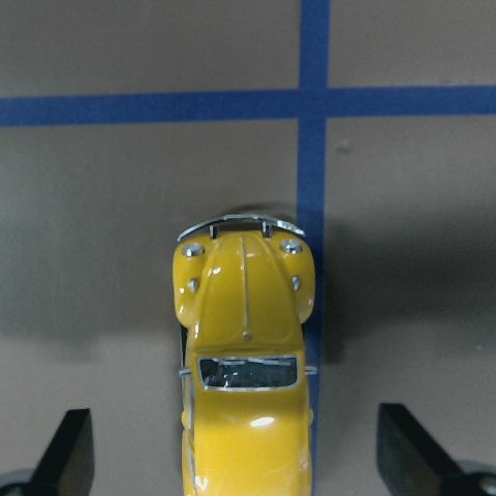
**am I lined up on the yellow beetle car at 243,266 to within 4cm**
no

